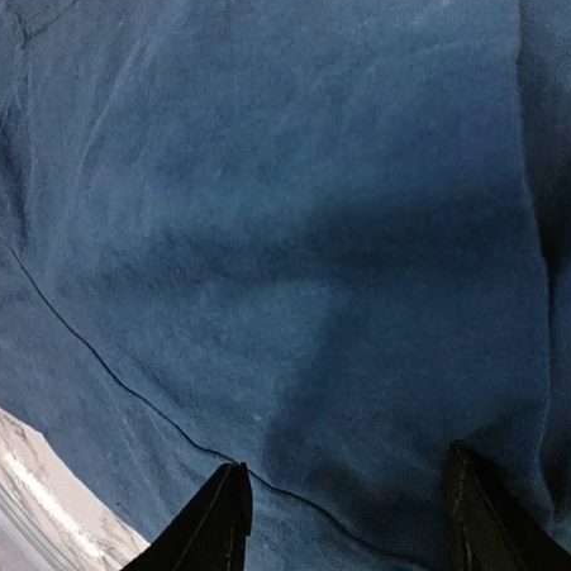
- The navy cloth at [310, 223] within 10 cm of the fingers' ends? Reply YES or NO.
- YES
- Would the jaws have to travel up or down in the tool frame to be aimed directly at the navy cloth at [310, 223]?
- up
